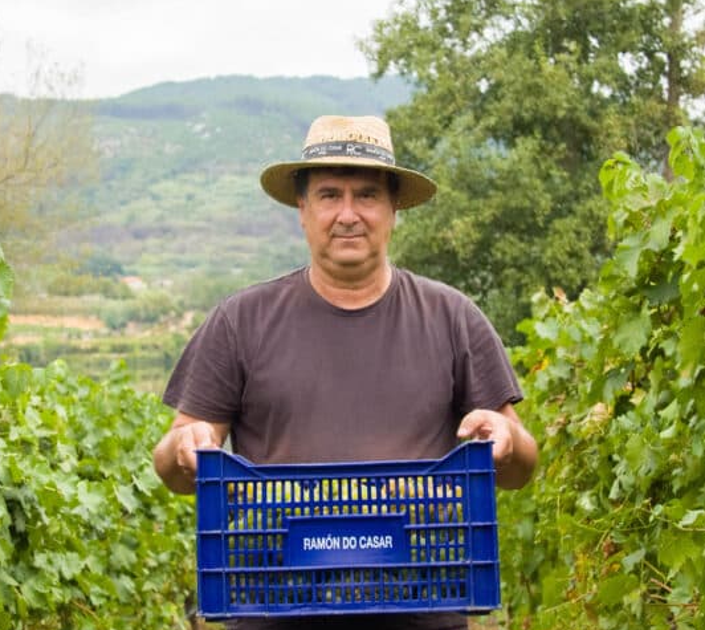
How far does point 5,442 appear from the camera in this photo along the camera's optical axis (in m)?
4.86

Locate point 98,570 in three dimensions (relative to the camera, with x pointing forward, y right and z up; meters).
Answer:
(6.47, -1.08, -1.09)

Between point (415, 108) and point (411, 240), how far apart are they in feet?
12.0

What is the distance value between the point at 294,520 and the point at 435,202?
27.5 m

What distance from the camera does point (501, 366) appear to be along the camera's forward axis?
11.6ft

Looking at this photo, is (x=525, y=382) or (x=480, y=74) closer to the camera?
(x=525, y=382)

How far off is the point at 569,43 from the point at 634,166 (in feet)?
89.0

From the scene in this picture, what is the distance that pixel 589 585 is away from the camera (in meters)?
4.97

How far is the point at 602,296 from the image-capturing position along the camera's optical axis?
508cm

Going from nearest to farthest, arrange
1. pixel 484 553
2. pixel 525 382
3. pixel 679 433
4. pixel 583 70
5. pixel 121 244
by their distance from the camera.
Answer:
pixel 484 553
pixel 679 433
pixel 525 382
pixel 583 70
pixel 121 244

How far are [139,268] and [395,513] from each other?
232 ft

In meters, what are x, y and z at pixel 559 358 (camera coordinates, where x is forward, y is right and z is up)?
(6.41, 0.87, -0.18)

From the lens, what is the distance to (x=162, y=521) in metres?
9.39

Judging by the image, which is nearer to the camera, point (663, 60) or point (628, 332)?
point (628, 332)

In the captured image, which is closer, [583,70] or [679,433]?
[679,433]

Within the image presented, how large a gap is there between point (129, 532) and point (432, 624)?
176 inches

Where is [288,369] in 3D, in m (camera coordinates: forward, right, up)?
(3.47, -0.15, -0.12)

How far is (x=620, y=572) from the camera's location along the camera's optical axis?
467 centimetres

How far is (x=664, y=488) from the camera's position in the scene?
4616 millimetres

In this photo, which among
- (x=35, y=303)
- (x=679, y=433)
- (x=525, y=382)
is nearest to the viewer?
(x=679, y=433)

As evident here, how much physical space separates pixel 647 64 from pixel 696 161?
2903cm

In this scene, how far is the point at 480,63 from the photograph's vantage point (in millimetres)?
31741

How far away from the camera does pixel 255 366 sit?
3.50m
